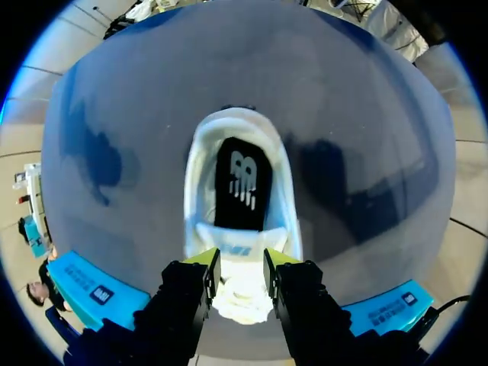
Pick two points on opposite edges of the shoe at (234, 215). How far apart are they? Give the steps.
Real size ≈ 9.2 cm
Edge pixels: (184, 216), (296, 214)
Size in the image = √((296 − 184)² + (216 − 214)²) = 112 px
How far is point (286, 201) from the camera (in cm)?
12.4
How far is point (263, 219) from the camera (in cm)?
16.7
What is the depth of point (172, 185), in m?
0.21
